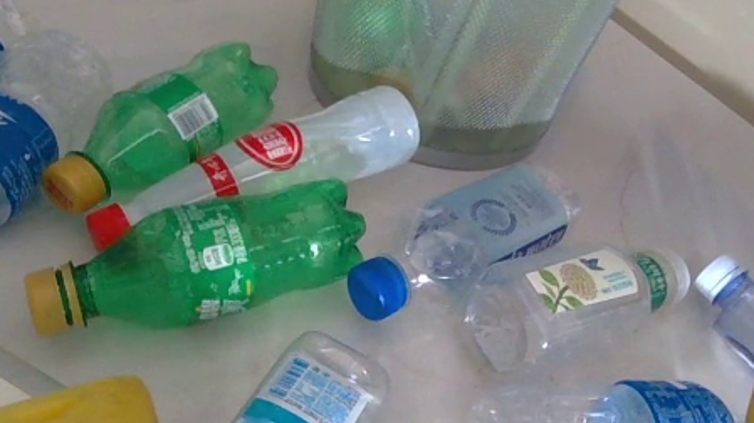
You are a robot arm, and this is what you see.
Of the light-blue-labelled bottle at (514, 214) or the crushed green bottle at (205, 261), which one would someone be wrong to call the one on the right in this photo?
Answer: The crushed green bottle.
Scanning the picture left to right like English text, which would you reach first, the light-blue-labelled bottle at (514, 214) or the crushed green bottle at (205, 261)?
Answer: The crushed green bottle.
